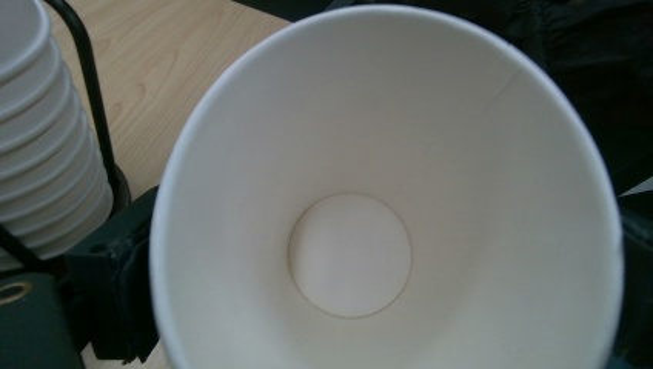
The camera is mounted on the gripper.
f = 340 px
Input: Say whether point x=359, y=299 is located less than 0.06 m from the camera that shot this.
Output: nope
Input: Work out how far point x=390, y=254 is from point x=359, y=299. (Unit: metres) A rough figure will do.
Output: 0.02 m
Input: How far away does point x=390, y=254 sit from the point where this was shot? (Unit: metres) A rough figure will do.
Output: 0.14 m
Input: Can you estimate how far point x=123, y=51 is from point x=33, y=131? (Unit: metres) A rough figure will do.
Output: 0.23 m
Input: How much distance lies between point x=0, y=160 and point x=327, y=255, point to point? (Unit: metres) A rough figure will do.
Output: 0.14 m
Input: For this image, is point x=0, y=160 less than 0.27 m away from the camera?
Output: yep
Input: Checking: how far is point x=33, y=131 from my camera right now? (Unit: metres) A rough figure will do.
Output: 0.14 m
